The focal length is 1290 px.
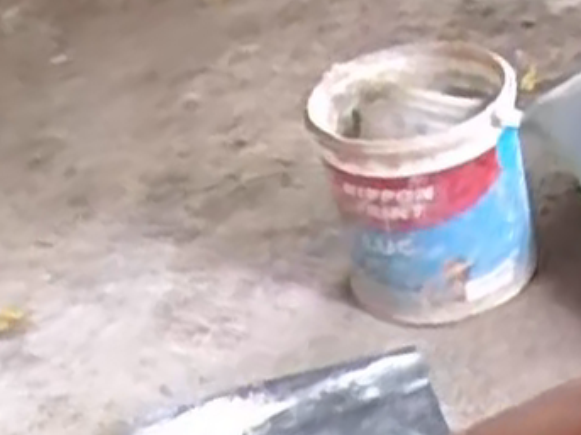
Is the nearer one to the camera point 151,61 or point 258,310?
point 258,310

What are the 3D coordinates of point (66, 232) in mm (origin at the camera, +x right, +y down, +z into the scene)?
(-223, 15, 1325)

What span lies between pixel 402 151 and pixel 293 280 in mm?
243

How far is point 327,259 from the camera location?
119.6 centimetres

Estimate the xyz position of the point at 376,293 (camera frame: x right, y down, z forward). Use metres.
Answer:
(0.074, 0.065, 1.107)

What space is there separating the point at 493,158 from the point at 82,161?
60.0 centimetres

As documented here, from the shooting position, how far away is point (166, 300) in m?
1.220

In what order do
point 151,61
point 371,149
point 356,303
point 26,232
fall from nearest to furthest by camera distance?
point 371,149 → point 356,303 → point 26,232 → point 151,61

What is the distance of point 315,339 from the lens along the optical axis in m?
1.107

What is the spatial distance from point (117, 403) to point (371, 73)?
13.81 inches

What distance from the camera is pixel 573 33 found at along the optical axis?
4.831 feet

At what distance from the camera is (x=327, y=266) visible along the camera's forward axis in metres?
1.189

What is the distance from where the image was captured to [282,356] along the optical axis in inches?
43.45

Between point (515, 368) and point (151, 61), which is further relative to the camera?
point (151, 61)

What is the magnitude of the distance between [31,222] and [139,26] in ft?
1.478

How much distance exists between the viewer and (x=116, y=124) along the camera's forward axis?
1486mm

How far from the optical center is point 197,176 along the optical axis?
132.4 cm

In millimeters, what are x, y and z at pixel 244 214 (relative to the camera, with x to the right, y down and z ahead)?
(-45, -4, 1308)

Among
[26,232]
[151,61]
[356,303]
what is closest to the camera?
[356,303]

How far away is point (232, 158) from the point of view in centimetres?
136.0

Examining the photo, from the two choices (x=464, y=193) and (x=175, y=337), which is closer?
(x=464, y=193)

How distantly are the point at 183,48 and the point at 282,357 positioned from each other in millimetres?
726

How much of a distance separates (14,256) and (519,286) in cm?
52.0
